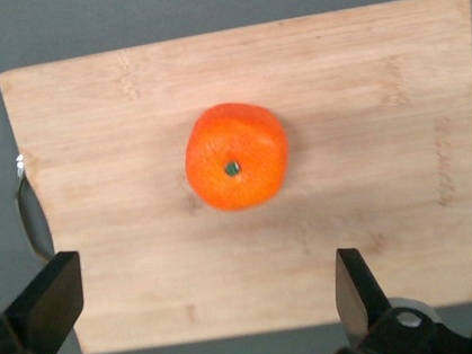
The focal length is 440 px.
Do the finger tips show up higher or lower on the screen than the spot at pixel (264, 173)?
lower
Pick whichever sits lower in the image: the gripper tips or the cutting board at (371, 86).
the gripper tips
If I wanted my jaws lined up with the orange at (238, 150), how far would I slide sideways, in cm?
right by 1.0 cm
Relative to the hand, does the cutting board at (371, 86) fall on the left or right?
right
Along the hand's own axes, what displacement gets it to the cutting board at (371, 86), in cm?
right by 10.3 cm, up by 6.8 cm, forward by 14.7 cm
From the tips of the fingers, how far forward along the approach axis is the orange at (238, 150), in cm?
approx. 10.0 cm
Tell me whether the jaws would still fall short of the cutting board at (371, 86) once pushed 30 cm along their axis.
no
